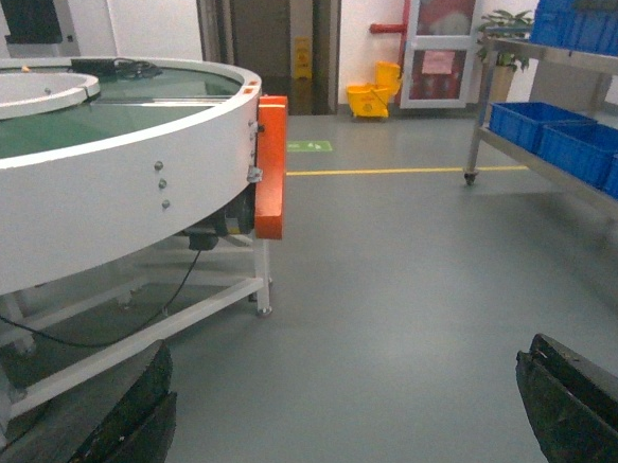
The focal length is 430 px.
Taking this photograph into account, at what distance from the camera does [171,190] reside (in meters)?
0.96

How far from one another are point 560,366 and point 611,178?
2051 mm

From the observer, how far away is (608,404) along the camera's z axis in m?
0.07

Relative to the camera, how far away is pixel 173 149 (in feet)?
3.10

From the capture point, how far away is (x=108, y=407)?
0.07m

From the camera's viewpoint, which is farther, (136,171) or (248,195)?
(248,195)

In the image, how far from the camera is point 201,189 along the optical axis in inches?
41.33

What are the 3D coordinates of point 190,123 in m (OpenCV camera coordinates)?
(-0.267, -0.244, 0.981)

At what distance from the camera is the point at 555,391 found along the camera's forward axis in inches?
3.41

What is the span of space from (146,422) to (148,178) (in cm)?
89.3

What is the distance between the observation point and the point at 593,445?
7.8 centimetres

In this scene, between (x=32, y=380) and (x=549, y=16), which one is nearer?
(x=32, y=380)

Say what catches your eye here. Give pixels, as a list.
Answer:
- shelf (558,58)

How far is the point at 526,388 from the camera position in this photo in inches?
4.70

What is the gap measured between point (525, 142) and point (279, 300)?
5.145 ft

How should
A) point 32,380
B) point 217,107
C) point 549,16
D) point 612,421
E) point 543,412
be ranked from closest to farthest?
point 612,421
point 543,412
point 217,107
point 32,380
point 549,16

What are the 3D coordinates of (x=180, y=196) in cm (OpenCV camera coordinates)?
(-29.4, -8.0, 99.4)

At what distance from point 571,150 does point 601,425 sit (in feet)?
7.30
